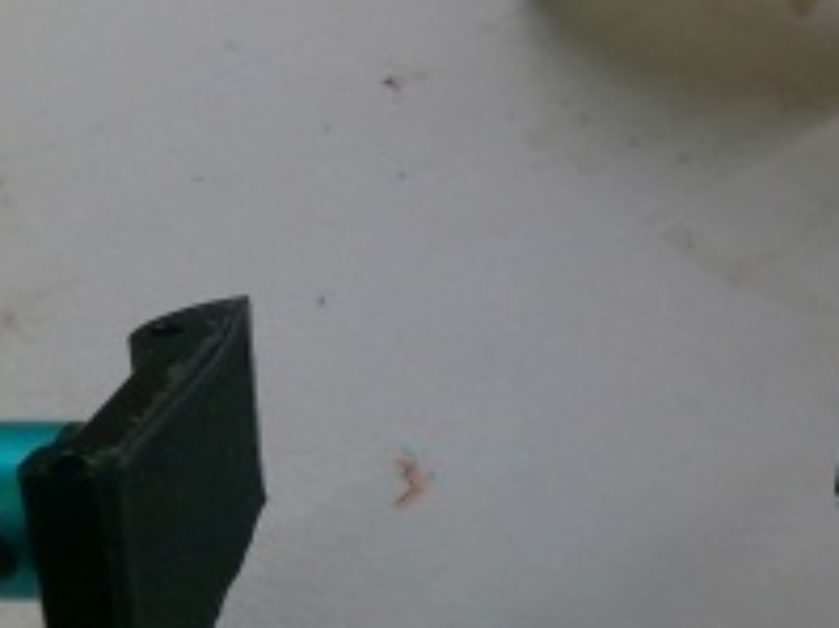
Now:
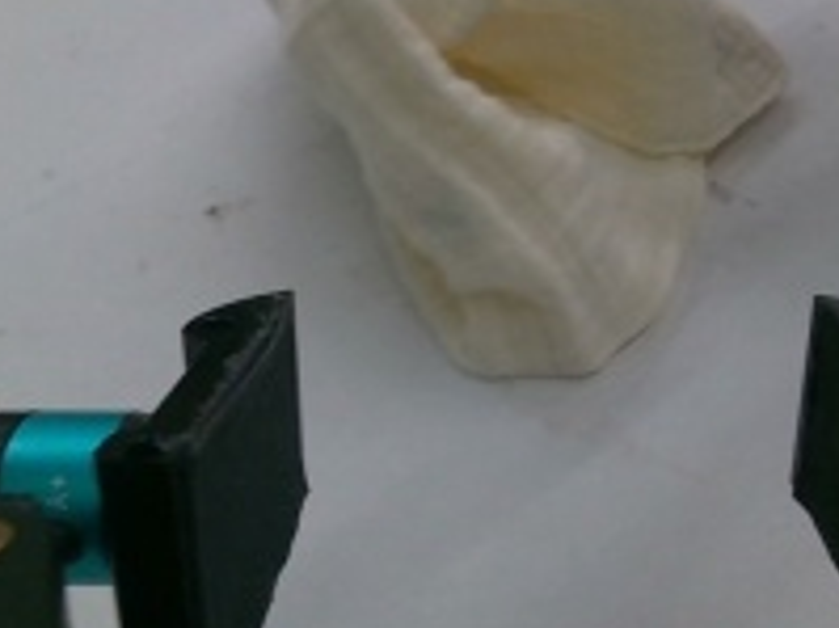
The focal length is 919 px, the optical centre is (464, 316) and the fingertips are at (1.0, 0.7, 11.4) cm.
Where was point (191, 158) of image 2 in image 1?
[369, 33]
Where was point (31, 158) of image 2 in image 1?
[213, 31]
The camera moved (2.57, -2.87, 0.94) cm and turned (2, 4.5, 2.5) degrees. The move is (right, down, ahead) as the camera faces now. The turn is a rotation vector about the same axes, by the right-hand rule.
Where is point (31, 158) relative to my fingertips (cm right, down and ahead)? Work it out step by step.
In image 1: (213, 31)
Lens distortion: small
With the camera's turn undone = (213, 31) rotated by (-2, -4.5, -2.5) degrees = (125, 72)
Shift in x = 125 - 31 = 94 px
Pixels from centre = 125 - 464 = -339 px
Depth = (focal length * move right - pixels from centre * move ahead) / shift = (919 * 2.57 - (-339) * 0.94) / 94 = (2361.83 - (-318.66)) / 94 = 2680.49 / 94 = 28.5 cm
Right of the camera = (x - centre x) * depth / focal length = (31 - 464) * 28.5 / 919 = -13.4 cm
Down from the camera = (y - centre y) * depth / focal length = (158 - 316) * 28.5 / 919 = -4.9 cm
From the fingertips = (right, down, depth) - fingertips = (-13.4, -4.9, 28.5) - (1.0, 0.7, 11.4) = (-14.4, -5.6, 17.1) cm
Would the fingertips close on that exact spot? no
